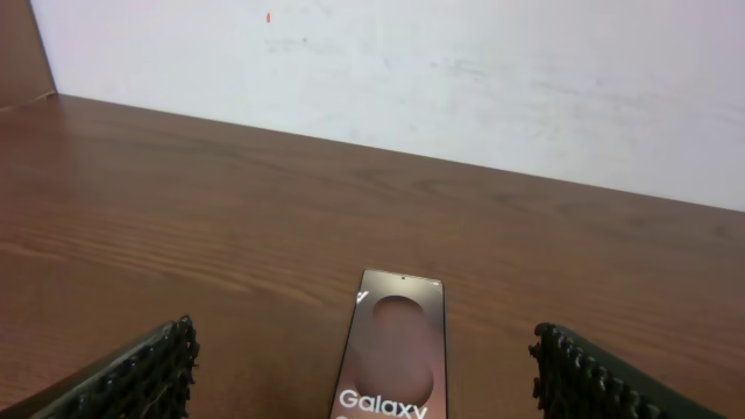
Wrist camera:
the phone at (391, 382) distance along gripper axis: 11.3cm
in-plane offset from the gripper axis to the phone: 1.2cm right and 15.2cm down
